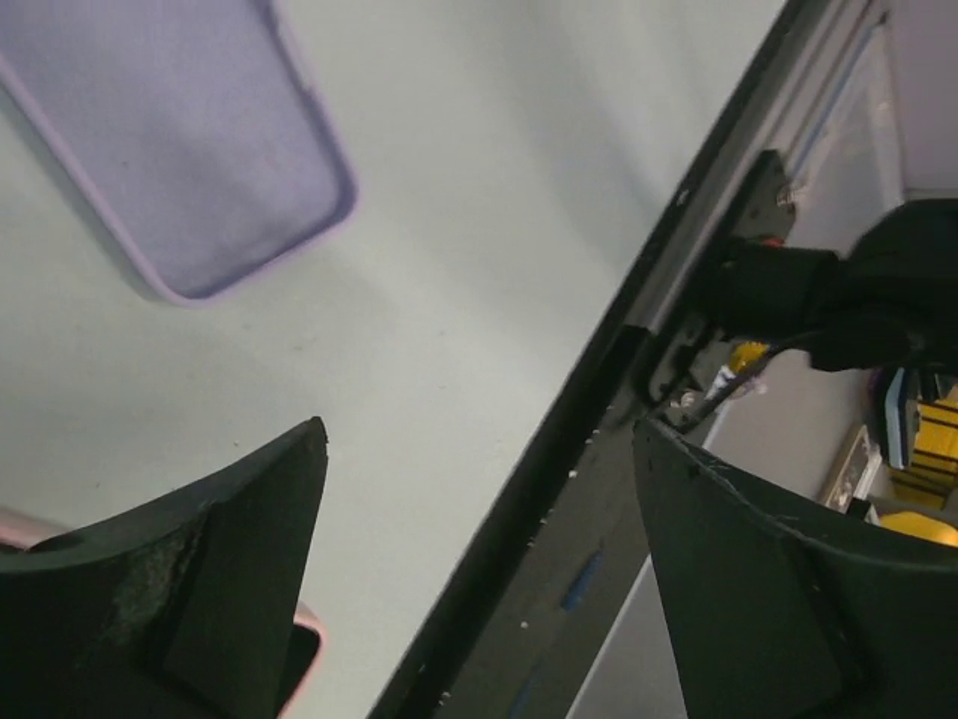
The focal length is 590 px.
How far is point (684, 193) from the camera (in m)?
0.355
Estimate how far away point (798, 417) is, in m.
0.537
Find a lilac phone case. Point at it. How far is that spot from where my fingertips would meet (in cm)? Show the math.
Where the fingertips would meet: at (477, 433), depth ≈ 14.9 cm
Lilac phone case: at (181, 135), depth ≈ 17.4 cm
Forward = object depth - fingertip depth = 17.4 - 14.9 = 2.5 cm
Right of the fingertips ≈ -8.9 cm
Down from the fingertips ≈ -8.6 cm
Straight-line distance = sqrt(forward^2 + right^2 + down^2) = sqrt(2.5^2 + (-8.9)^2 + (-8.6)^2) = 12.6 cm
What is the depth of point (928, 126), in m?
0.539
